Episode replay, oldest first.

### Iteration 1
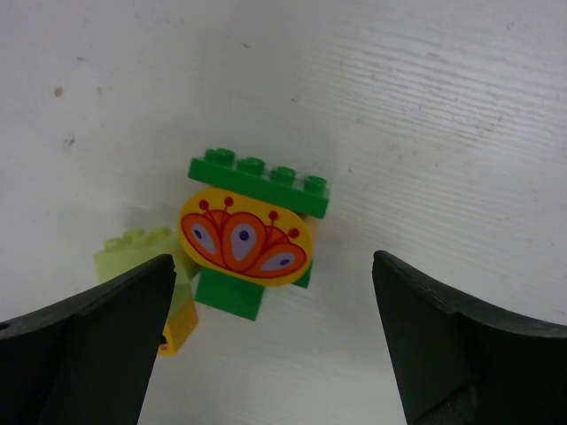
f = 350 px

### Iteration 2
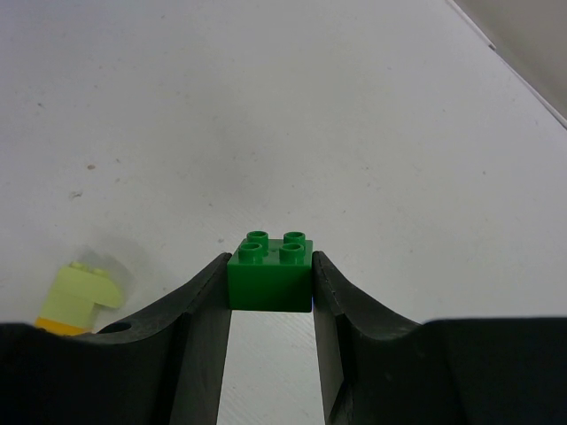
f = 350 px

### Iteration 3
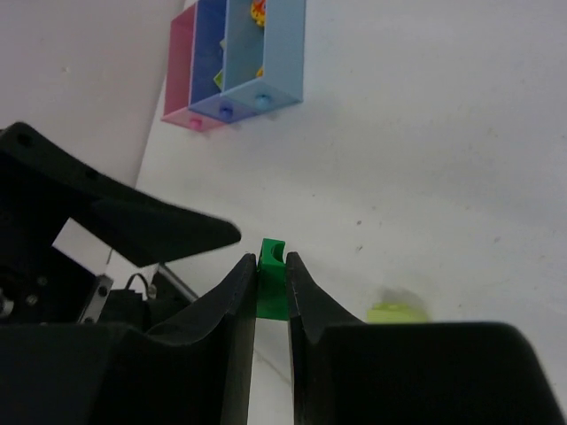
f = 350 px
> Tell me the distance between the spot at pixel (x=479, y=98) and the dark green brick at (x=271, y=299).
The distance is about 279 mm.
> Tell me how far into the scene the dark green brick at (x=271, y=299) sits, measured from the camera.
About 134 mm.
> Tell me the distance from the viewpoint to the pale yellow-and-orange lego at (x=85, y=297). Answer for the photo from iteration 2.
252 mm, roughly.
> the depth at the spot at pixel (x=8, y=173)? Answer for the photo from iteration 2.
That's 282 mm.
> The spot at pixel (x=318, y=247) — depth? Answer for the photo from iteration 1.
Its depth is about 185 mm.
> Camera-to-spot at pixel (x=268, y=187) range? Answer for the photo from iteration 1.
Around 151 mm.
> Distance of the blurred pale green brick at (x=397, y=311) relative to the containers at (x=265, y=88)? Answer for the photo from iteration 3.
Estimated: 282 mm.
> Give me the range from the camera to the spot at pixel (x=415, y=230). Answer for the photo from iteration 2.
It's roughly 384 mm from the lens.
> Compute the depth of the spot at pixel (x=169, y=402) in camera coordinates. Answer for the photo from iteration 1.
I'd say 220 mm.
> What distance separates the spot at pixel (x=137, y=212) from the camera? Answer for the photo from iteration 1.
The spot at pixel (x=137, y=212) sits about 195 mm away.
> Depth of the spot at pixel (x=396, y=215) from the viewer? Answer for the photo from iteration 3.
Estimated at 344 mm.
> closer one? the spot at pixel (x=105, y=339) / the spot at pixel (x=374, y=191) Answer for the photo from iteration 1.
That's the spot at pixel (x=105, y=339).
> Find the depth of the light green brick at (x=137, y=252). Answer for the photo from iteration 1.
I'd say 167 mm.
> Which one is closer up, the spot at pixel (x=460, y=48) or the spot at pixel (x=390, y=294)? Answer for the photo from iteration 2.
Pretty sure it's the spot at pixel (x=390, y=294).
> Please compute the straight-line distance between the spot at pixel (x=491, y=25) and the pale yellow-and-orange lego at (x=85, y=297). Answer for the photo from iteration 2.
roughly 603 mm
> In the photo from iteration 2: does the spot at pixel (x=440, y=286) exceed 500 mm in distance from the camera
nope
